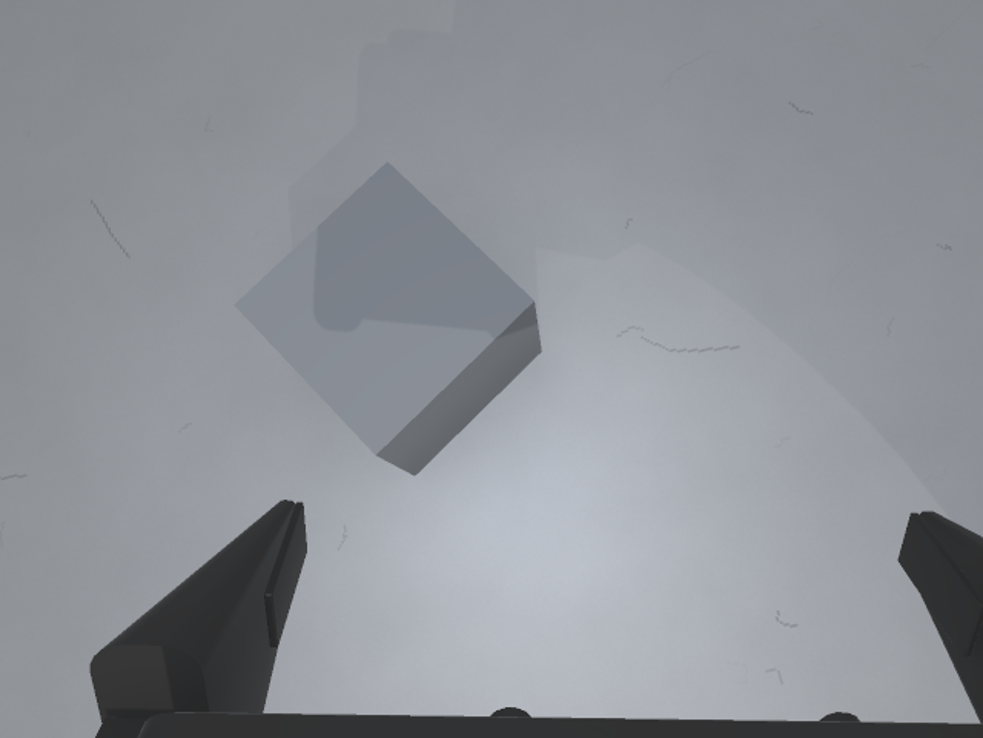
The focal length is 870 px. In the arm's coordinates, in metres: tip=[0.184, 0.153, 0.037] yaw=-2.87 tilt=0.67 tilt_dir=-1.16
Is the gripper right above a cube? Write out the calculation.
Cube: pixel (397, 320)
Spot straight below the gripper: (590, 543)
Error right in the image ≈ -0.048 m
Error up in the image ≈ 0.052 m
Image right, in the arm's axes = (cos(yaw), sin(yaw)) = (cos(-2.87), sin(-2.87)) = (-0.963, -0.268)
Image up, in the arm's axes = (-sin(yaw), cos(yaw)) = (0.268, -0.963)
Move = error right * image right + error up * image up = -0.048 * (-0.963, -0.268) + 0.052 * (0.268, -0.963) = (0.060, -0.037) m
Goal = tip + move = (0.184, 0.153) + (0.060, -0.037) = (0.244, 0.116) m
Length of the move = sqrt(0.060^2 + (-0.037)^2) = 0.070 m
Lined up (within 0.02 m)? 0.070 >= 0.02, so no
